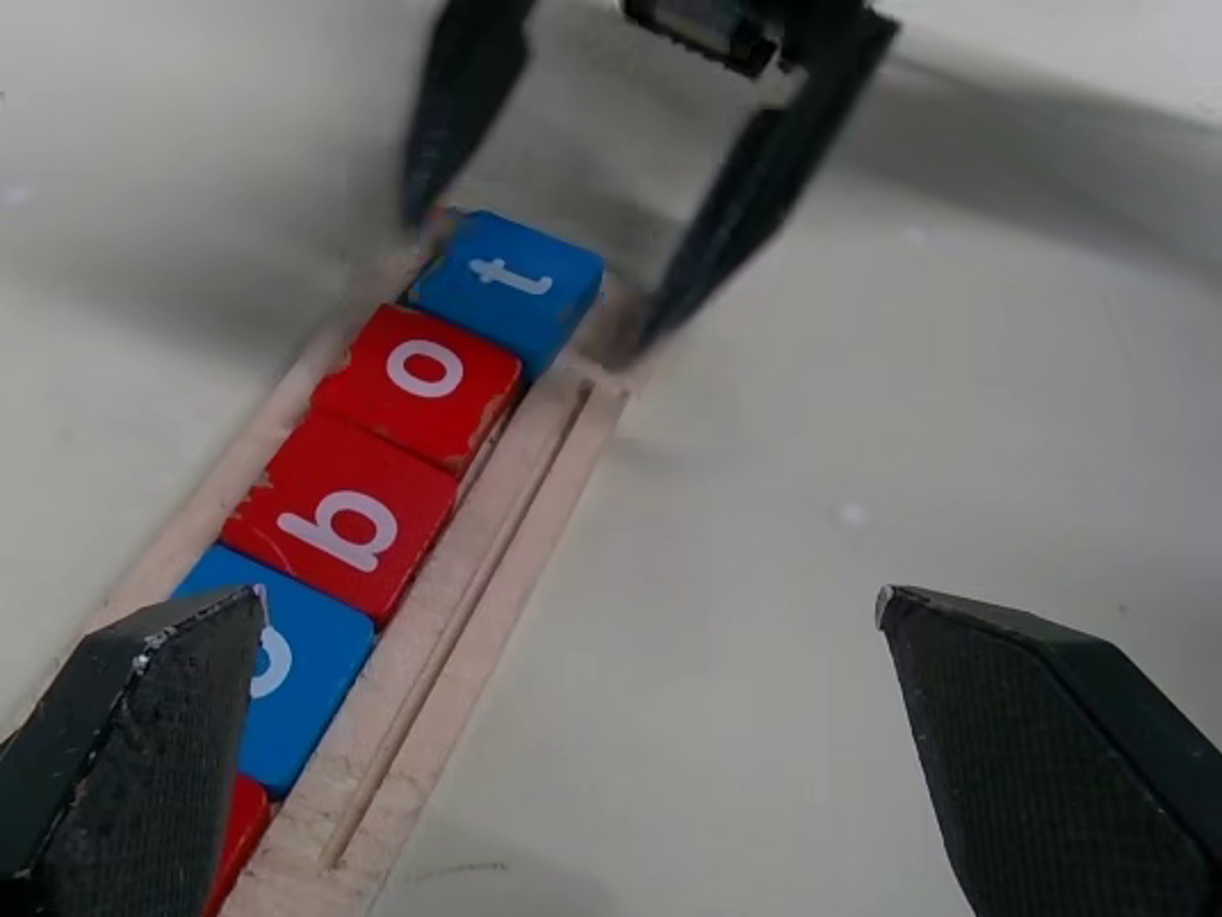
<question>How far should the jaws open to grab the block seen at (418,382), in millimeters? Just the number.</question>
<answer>31</answer>
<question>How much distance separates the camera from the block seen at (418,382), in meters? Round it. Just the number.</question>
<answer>0.17</answer>
